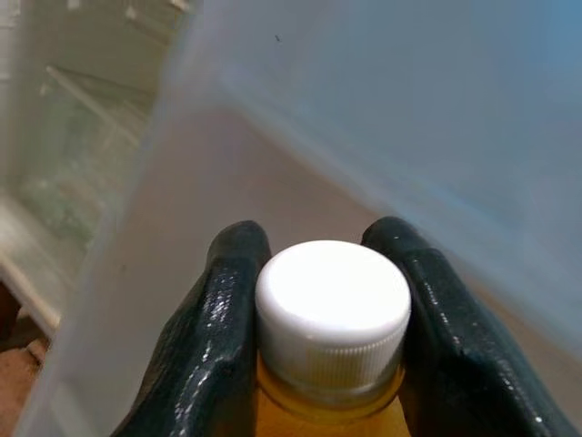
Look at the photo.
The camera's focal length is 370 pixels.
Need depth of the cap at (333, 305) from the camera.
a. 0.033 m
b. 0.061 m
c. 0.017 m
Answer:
b. 0.061 m
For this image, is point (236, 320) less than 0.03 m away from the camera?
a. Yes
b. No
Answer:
b. No
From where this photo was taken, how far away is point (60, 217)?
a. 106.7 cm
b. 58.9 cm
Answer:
b. 58.9 cm
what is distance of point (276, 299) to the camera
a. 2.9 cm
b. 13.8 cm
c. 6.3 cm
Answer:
c. 6.3 cm
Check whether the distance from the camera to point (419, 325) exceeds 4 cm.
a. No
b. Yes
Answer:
b. Yes
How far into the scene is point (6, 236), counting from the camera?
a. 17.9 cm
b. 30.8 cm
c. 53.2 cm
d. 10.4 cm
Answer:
c. 53.2 cm
